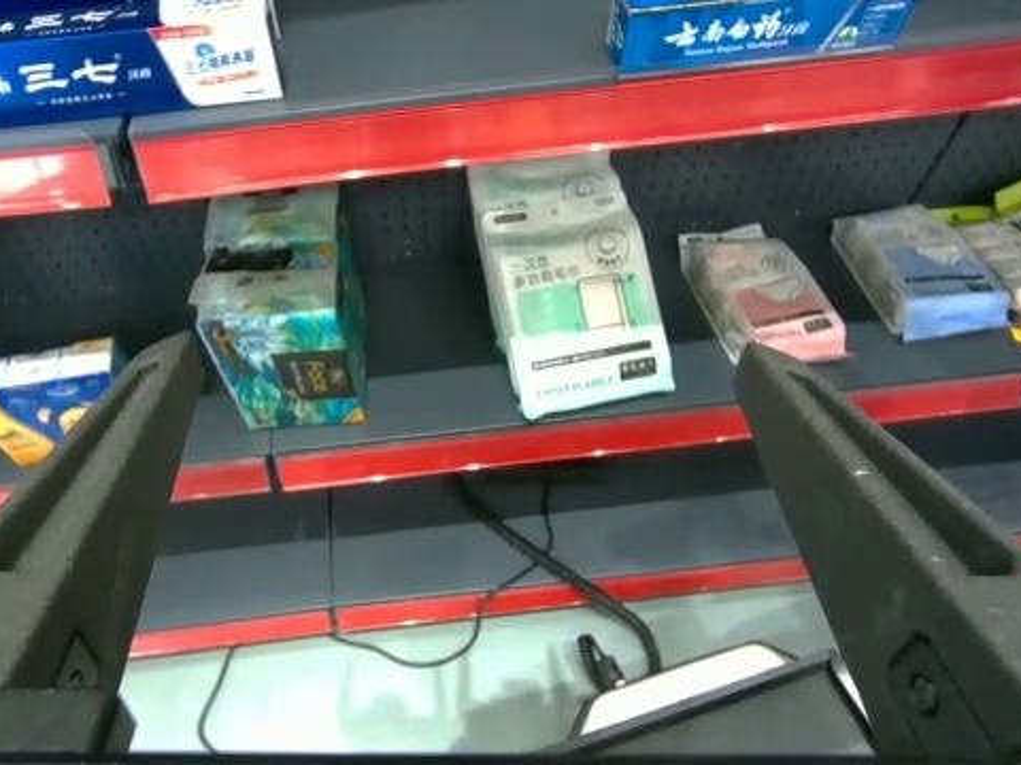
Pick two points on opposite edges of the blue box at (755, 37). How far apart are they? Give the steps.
Real size ≈ 18.2 cm
Edges: (609, 37), (896, 37)
Size in the image = 896 − 609 = 287 px
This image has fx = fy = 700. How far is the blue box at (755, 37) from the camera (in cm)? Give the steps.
Depth = focal length × real size / size in the image = 700 × 18.2 / 287 = 44.4 cm
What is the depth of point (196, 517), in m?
1.122
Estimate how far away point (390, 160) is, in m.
0.456
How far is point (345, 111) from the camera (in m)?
0.446
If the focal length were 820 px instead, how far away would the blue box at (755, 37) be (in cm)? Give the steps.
Depth = focal length × real size / size in the image = 820 × 18.2 / 287 = 52.0 cm
